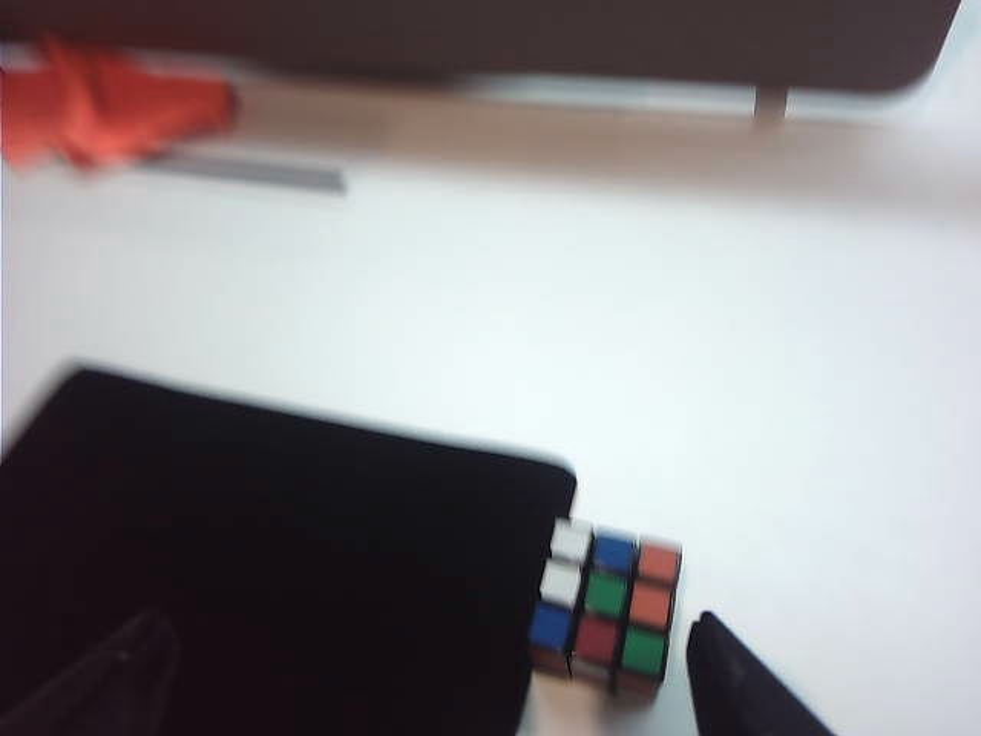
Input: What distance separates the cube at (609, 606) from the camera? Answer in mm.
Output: Roughly 288 mm.
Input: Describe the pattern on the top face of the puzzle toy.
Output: a three-by-three grid of coloured squares
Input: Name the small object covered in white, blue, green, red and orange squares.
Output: a Rubik's cube
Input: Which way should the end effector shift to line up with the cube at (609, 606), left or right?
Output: I'm going with right.
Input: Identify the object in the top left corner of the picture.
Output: It is a crumpled orange-red item that looks like a cloth.
